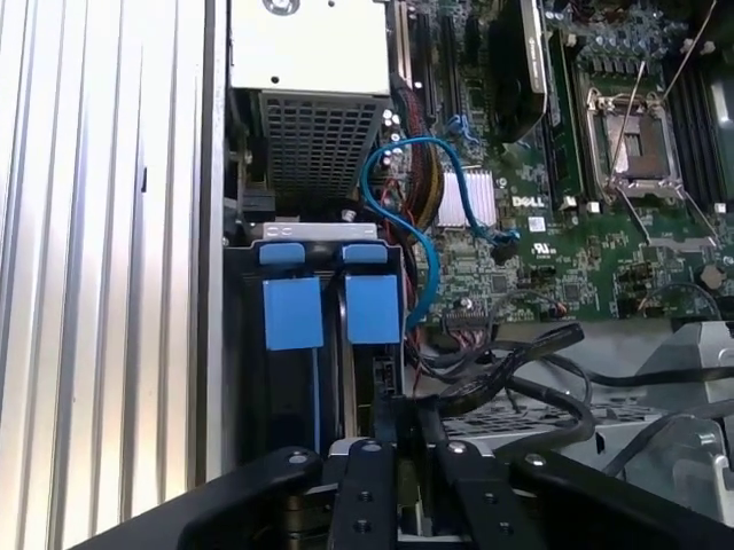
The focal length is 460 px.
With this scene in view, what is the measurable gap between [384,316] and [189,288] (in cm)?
19.1

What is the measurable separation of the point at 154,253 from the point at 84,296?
0.052 meters

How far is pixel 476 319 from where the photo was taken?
12.56 inches

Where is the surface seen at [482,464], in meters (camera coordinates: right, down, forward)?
(0.025, 0.040, 0.099)

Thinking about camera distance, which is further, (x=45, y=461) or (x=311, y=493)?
(x=45, y=461)

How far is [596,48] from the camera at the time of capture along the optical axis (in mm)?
382

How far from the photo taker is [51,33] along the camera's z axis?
328mm

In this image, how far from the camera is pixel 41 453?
0.277 metres

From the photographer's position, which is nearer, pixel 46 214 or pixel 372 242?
pixel 372 242

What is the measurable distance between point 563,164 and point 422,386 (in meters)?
0.196

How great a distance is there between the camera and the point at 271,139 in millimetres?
211

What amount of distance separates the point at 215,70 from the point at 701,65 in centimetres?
42.9

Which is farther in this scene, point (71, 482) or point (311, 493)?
point (71, 482)

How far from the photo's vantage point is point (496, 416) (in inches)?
11.26

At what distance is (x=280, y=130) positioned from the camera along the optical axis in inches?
7.98

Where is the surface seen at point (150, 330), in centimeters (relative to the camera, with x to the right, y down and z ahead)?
(-14.5, 3.3, 30.4)

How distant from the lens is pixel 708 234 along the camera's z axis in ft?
1.226
